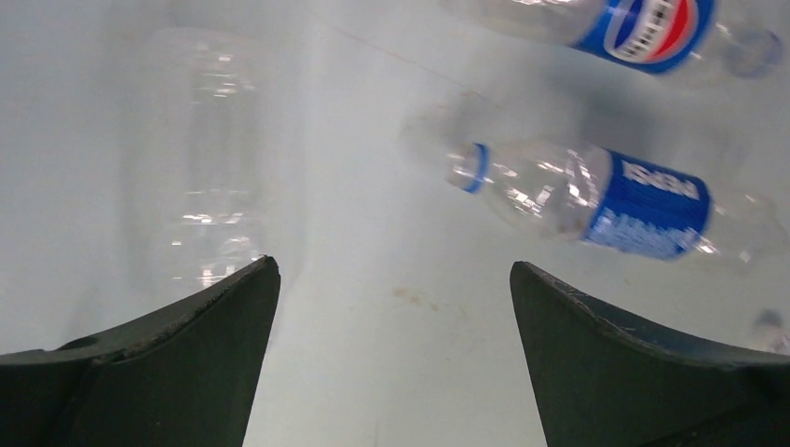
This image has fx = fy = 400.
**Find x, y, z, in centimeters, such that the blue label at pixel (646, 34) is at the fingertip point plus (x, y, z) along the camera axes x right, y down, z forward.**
(15.3, -13.3, 9.1)

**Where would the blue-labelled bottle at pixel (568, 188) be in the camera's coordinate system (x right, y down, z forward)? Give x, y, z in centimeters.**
(10.5, -2.2, 24.5)

